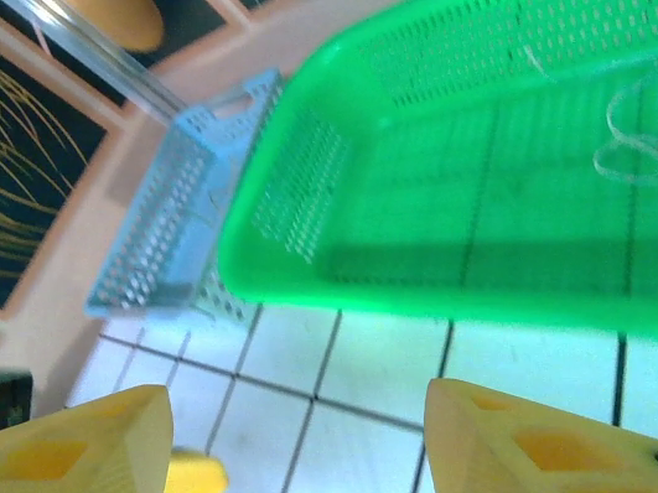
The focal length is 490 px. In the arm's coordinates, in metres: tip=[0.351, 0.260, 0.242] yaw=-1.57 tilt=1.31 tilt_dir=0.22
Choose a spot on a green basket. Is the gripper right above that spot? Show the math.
Green basket: pixel (440, 170)
Where the gripper would land: below the image
Error right in the image ≈ -0.010 m
Error up in the image ≈ 0.277 m
Image right, in the arm's axes = (cos(yaw), sin(yaw)) = (cos(-1.57), sin(-1.57)) = (0.001, -1.000)
Image up, in the arm's axes = (-sin(yaw), cos(yaw)) = (1.000, 0.001)
Move = error right × image right + error up × image up = -0.010 × (0.001, -1.000) + 0.277 × (1.000, 0.001) = (0.277, 0.010) m
Target = tip + move = (0.351, 0.260) + (0.277, 0.010) = (0.628, 0.270) m
Distance to move = √(0.277² + 0.010²) = 0.277 m
Lined up (within 0.02 m)? 0.277 ≥ 0.02, so no
